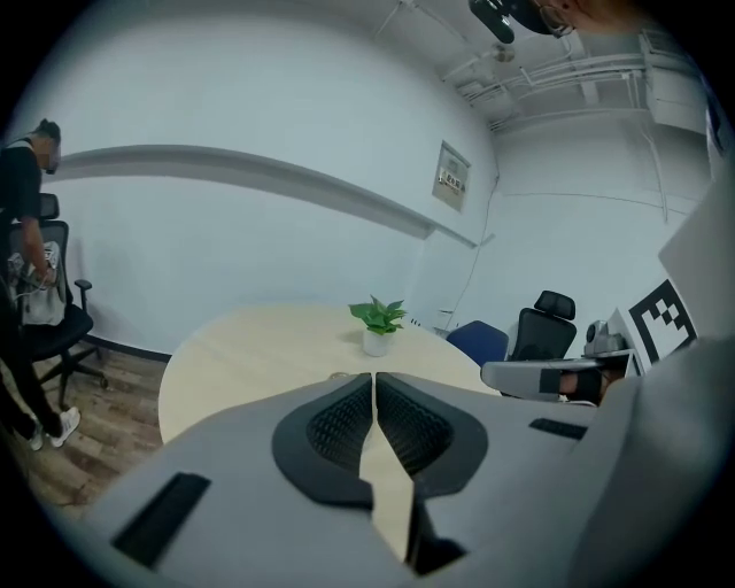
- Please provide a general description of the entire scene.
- The photograph shows a room with pale walls, in which a light-coloured table with a rounded edge stands behind a grey and black gripper. A person in dark clothing stands on the left beside a black office chair, and further chairs are visible on the right. Pipes or conduits run across the ceiling, and a framed item hangs on the wall.
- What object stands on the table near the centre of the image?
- It is a green leafy plant in a white pot.
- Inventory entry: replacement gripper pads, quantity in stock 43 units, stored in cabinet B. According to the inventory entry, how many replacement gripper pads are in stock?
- There are 43 units of replacement gripper pads in stock.
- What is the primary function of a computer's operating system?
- An operating system manages the computer's hardware and software resources and provides services for programs.
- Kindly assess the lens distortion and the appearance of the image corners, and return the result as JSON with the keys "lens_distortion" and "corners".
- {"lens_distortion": "strong, fisheye-like", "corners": "dark"}
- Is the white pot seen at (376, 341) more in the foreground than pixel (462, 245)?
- Yes.
